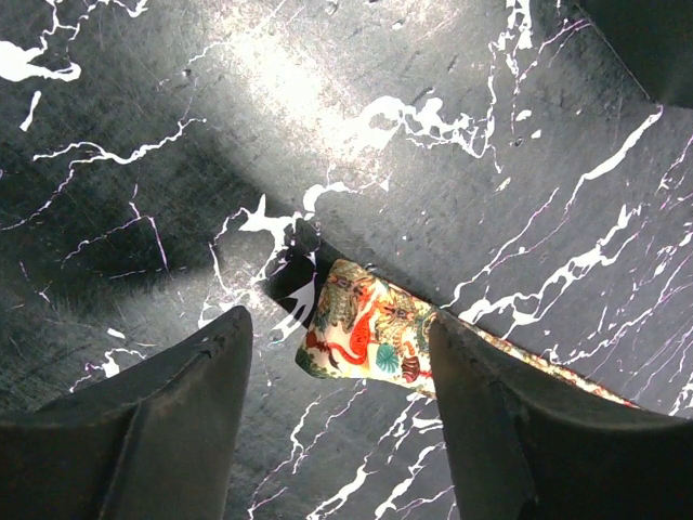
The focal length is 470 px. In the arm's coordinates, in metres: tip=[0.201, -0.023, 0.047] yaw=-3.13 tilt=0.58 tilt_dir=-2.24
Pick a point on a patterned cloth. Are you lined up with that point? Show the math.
Patterned cloth: pixel (365, 341)
Spot straight below the gripper: (334, 315)
Error right in the image ≈ 0.010 m
Error up in the image ≈ -0.011 m
Image right, in the arm's axes = (cos(yaw), sin(yaw)) = (cos(-3.13), sin(-3.13)) = (-1.000, -0.012)
Image up, in the arm's axes = (-sin(yaw), cos(yaw)) = (0.012, -1.000)
Move = error right · image right + error up · image up = 0.010 · (-1.000, -0.012) + (-0.011) · (0.012, -1.000) = (-0.010, 0.011) m
Target = tip + move = (0.201, -0.023) + (-0.010, 0.011) = (0.191, -0.012) m
Distance to move = √((-0.010)² + 0.011²) = 0.015 m
Lined up (within 0.02 m)? 0.015 < 0.02, so yes
